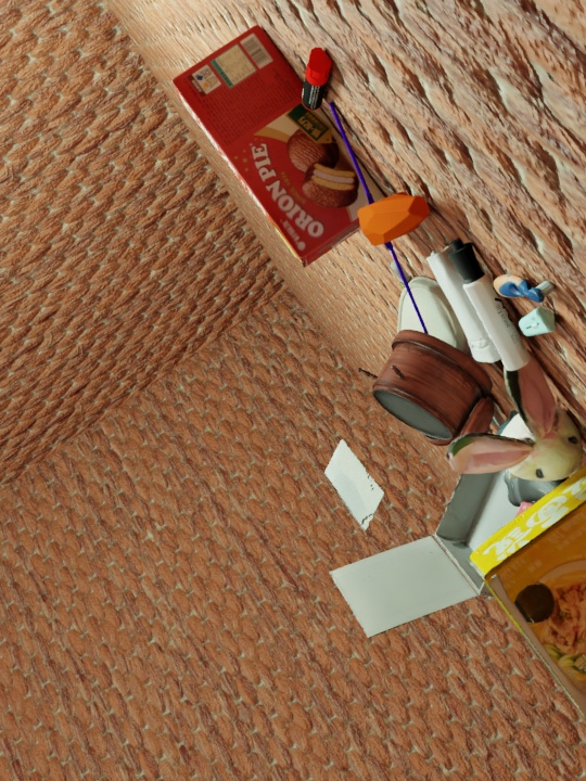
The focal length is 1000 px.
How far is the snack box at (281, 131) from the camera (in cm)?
107.1
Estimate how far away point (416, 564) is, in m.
1.282
